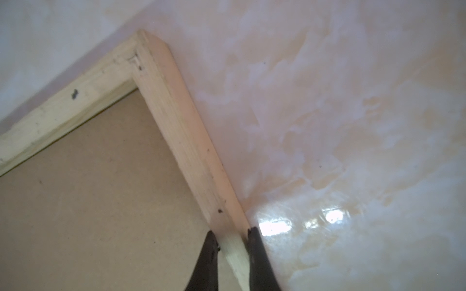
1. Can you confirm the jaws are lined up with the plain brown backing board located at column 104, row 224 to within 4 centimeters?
No
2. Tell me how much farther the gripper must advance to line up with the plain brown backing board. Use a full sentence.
In the pointing direction, the distance still to close between the jaws and the plain brown backing board is 2.3 centimeters.
